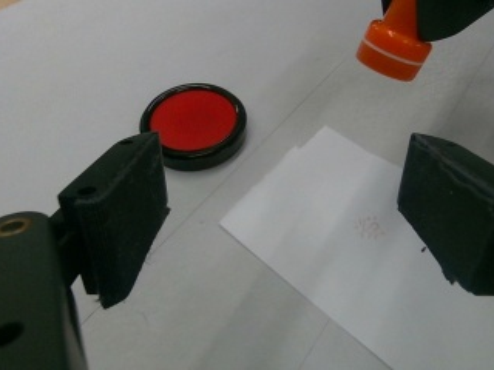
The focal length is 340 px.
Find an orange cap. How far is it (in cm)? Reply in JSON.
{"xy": [394, 53], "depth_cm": 12.3}
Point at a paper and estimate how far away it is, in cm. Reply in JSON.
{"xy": [317, 219], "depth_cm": 19.0}
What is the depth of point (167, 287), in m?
0.168
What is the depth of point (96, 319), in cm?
15.8
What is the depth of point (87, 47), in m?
0.283
